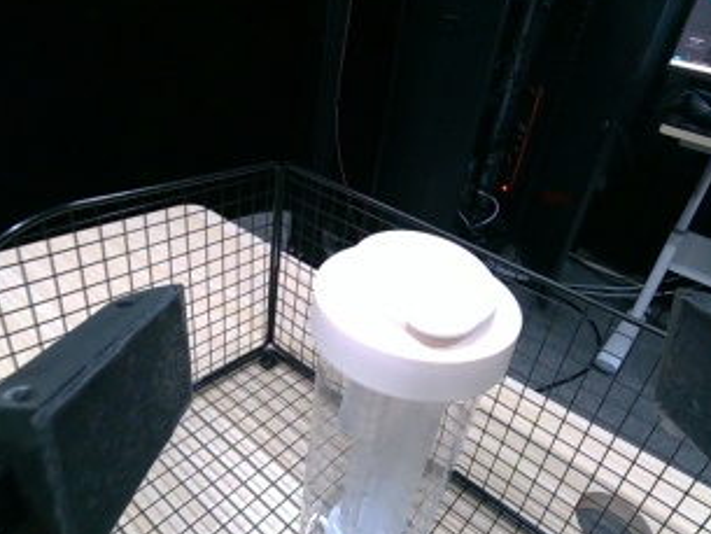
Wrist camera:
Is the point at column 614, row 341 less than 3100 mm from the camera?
yes
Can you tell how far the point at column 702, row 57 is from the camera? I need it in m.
about 1.425 m
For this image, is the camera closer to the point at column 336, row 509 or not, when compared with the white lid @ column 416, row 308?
no
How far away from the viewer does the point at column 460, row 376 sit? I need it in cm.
about 17.5 cm
